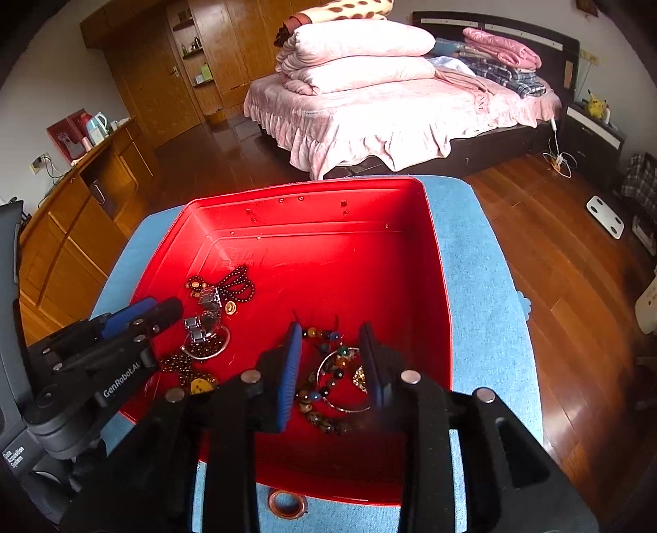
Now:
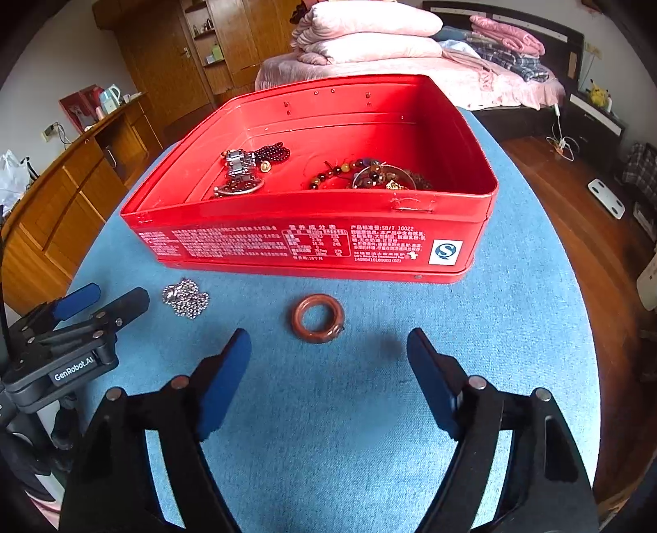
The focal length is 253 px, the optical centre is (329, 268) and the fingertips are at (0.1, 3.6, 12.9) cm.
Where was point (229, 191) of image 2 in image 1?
[194, 354]
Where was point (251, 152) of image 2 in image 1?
[214, 285]
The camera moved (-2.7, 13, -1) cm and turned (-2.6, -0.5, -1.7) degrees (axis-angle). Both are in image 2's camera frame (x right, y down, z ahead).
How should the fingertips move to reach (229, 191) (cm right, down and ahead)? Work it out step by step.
In image 1: (194, 354)
Lens distortion: too large to triangulate
Depth ≈ 20.4 cm
Right of the camera ≈ -8.9 cm
Down from the camera ≈ -6.8 cm
From the fingertips = (right, down, depth) − fingertips = (-8.9, -6.8, 20.4) − (0.1, 3.6, 12.9) = (-9.0, -10.4, 7.5) cm
If I closed now, would that point be between the fingertips? no
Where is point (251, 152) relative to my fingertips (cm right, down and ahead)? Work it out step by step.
In image 1: (214, 285)
Lens distortion: too large to triangulate
Depth ≈ 24.9 cm
Right of the camera ≈ -8.6 cm
Down from the camera ≈ -12.9 cm
From the fingertips = (right, down, depth) − fingertips = (-8.6, -12.9, 24.9) − (0.1, 3.6, 12.9) = (-8.7, -16.5, 12.0) cm
If I closed now, would that point be between the fingertips? no
